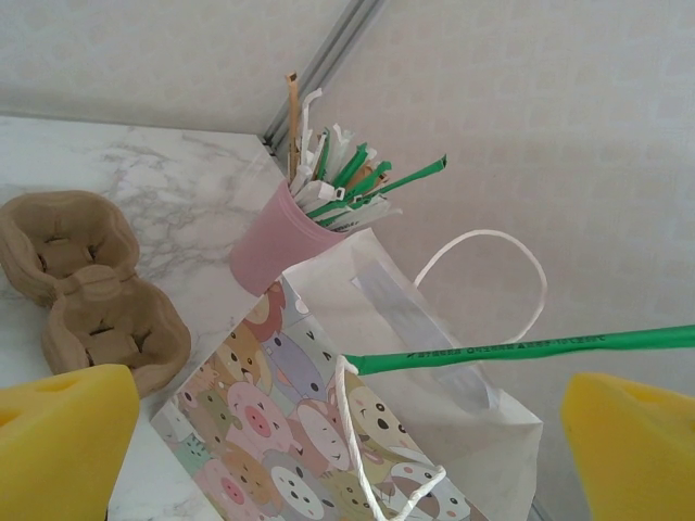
**Measuring x from the photo's centre, increasing to the left, is the brown pulp cup carrier's horizontal error positive or negative?**
Positive.

**After a vertical cut through the gripper's center, which piece, left or right, should I keep to hold on to the brown pulp cup carrier?**
Left.

**For an observer way out past the white bag handle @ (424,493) and the brown pulp cup carrier, facing the camera, which would be the foreground object, the brown pulp cup carrier or the white bag handle?**
The brown pulp cup carrier.

**First claim: the white bag handle is nearer the camera than the brown pulp cup carrier. Second claim: the brown pulp cup carrier is nearer the camera than the white bag handle. Which is false, the first claim or the second claim?**
The second claim.

